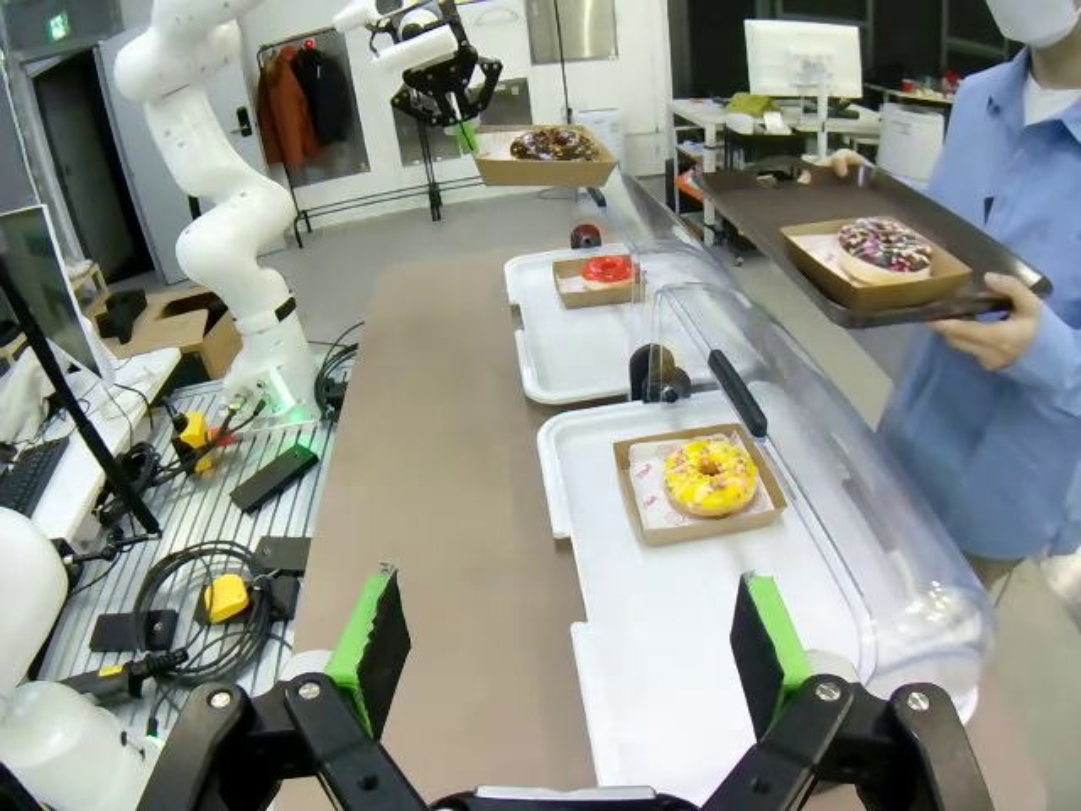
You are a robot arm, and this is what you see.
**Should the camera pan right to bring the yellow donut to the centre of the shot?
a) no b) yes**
b) yes

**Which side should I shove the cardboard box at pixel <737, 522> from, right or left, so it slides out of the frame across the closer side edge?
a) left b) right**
a) left

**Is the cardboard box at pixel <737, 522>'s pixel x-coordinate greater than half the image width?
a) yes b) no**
a) yes

